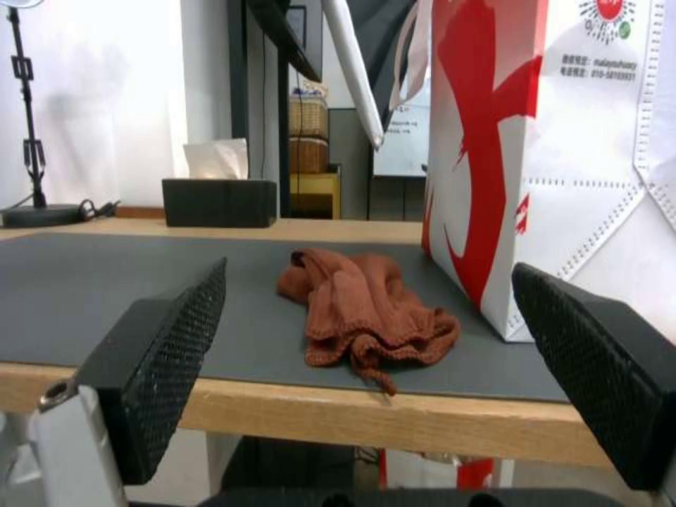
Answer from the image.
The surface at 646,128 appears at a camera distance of 0.261 m.
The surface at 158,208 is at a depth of 0.917 m.
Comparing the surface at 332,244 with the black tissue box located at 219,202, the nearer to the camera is the surface at 332,244.
